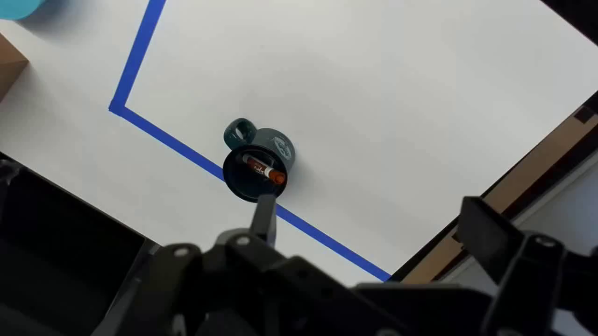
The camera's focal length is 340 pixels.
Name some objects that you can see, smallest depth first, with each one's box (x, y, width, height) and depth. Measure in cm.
- orange marker: [242, 154, 43, 31]; 51.9 cm
- dark green mug: [222, 118, 73, 85]; 52.8 cm
- brown cardboard box: [0, 34, 28, 67]; 59.9 cm

